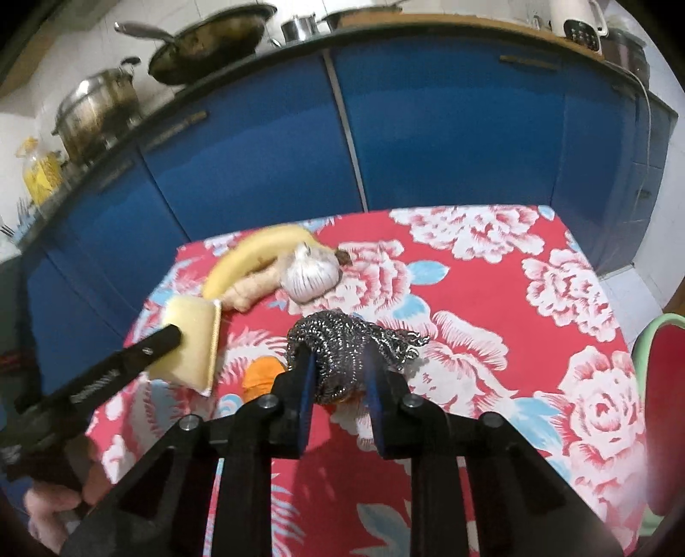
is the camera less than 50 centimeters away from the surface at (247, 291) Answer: Yes
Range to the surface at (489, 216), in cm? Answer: I'd say 26.1 centimeters.
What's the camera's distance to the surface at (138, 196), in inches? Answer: The depth is 16.0 inches.
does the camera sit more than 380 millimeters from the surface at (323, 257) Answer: No
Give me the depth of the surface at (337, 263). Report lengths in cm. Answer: 23.5 centimeters, roughly.
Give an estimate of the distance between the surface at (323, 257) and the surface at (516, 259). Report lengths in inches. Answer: The distance is about 7.2 inches.
